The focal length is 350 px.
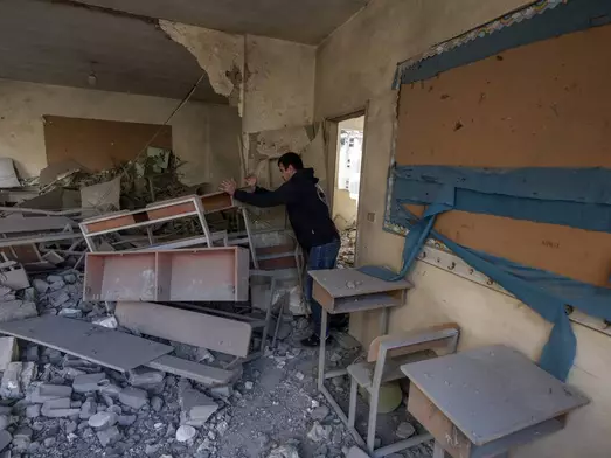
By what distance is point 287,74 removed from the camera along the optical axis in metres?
3.70

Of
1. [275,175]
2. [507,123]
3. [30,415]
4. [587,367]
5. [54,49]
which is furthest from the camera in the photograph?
[54,49]

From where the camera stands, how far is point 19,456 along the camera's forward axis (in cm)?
183

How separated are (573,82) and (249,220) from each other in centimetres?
281

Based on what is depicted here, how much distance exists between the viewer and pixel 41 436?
197cm

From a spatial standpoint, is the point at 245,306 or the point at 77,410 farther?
the point at 245,306

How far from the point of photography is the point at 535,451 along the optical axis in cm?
149

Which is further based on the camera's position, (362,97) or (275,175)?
(275,175)

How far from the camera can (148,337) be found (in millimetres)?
2856

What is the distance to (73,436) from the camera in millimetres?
1956

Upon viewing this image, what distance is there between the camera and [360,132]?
7764mm

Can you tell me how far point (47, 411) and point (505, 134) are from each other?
2909 millimetres

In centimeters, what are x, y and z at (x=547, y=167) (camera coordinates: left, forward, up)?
(-99, 138, 25)

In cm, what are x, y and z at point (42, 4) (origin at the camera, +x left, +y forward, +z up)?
(230, 313, 198)

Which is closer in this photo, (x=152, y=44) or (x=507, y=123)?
(x=507, y=123)

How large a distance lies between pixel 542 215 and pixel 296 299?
2.35 meters

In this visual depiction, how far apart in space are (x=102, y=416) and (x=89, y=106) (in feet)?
23.4

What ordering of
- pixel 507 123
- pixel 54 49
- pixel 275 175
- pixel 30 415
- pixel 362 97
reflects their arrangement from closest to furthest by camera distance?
pixel 507 123 → pixel 30 415 → pixel 362 97 → pixel 275 175 → pixel 54 49

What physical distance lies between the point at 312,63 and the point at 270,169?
4.13 ft

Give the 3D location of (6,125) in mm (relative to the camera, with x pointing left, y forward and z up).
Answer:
(5661, 6797, 1962)

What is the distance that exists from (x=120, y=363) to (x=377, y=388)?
1.64 metres

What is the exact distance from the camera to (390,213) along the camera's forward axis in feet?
8.08

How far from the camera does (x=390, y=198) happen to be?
2456 mm
